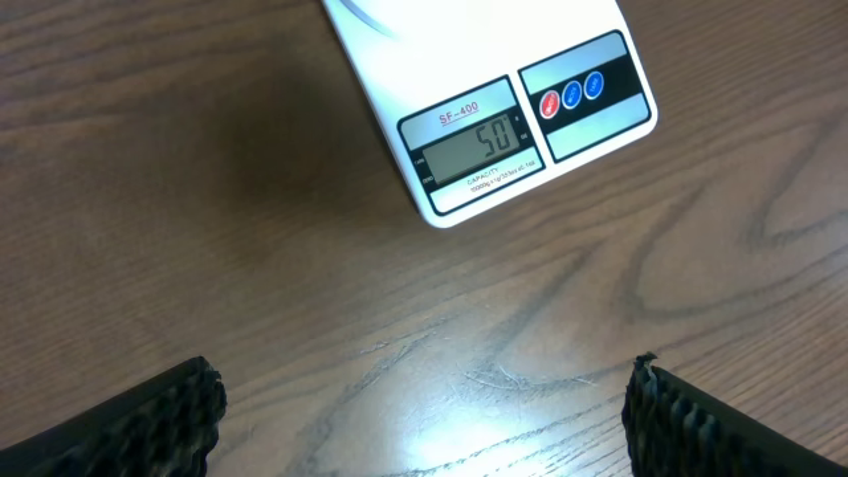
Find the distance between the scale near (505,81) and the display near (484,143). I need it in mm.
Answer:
36 millimetres
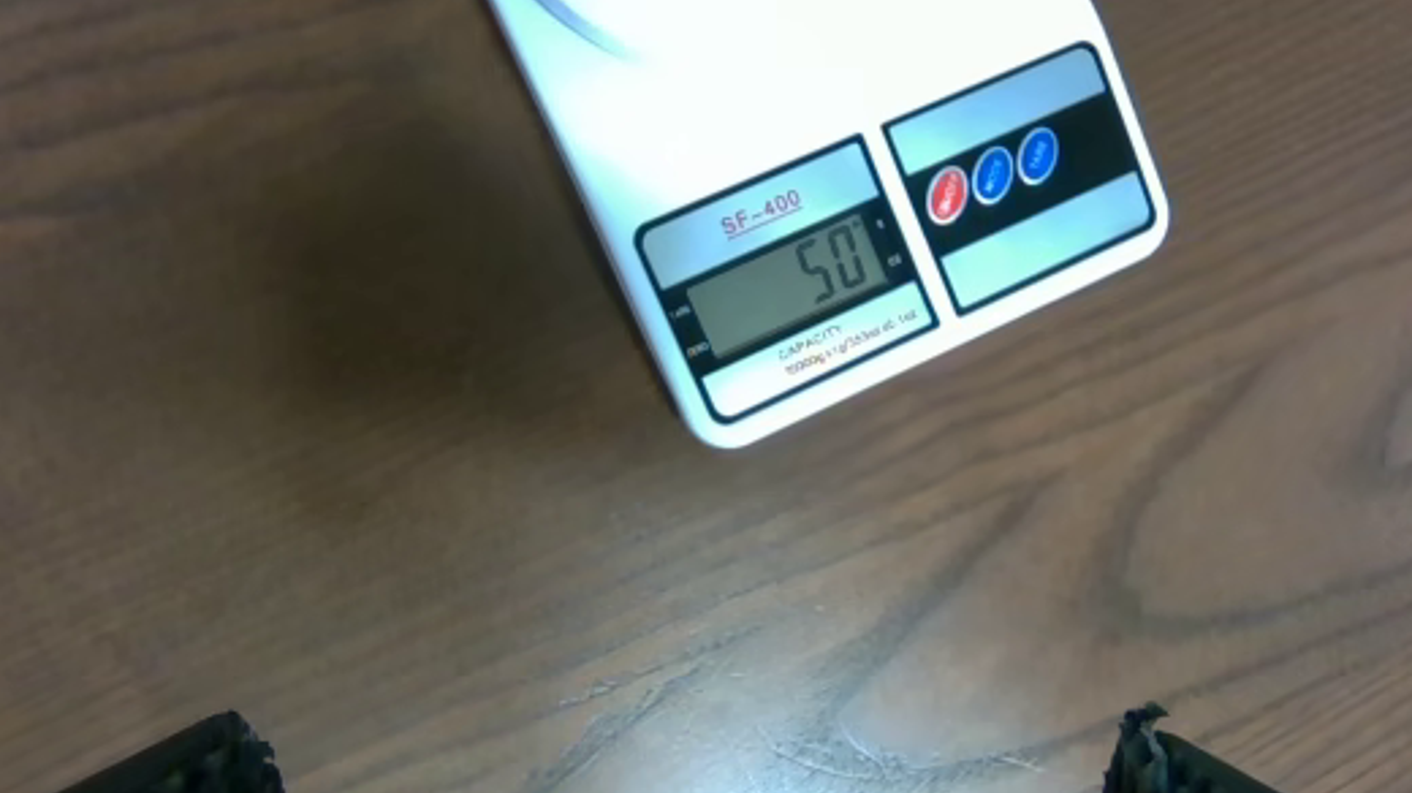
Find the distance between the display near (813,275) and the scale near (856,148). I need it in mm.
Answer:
36 millimetres
